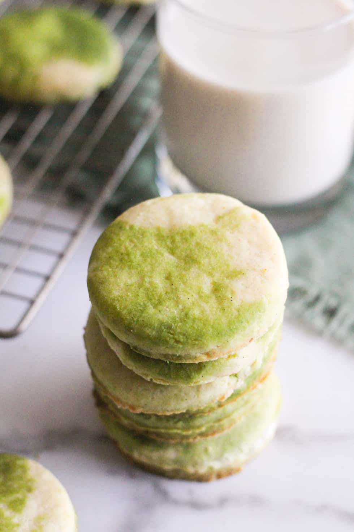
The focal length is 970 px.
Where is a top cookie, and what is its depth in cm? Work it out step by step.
Position in the image: (188, 277)
Edge pixels: (87, 281), (286, 271)
Span in pixels = √((286 − 87)² + (281 − 271)²) = 199 px
Actual span ≈ 6.4 cm
Distance = focal length × actual span ÷ span in pixels = 970 × 6.4 ÷ 199 = 31.2 cm
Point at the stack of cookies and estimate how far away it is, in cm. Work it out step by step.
Position in the image: (186, 334)
Edge pixels: (186, 195), (186, 476)
Span in pixels = 476 − 195 = 281 px
Actual span ≈ 9.2 cm
Distance = focal length × actual span ÷ span in pixels = 970 × 9.2 ÷ 281 = 31.8 cm
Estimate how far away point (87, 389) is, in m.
0.38
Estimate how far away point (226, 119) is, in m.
0.39
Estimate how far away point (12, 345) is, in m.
0.40
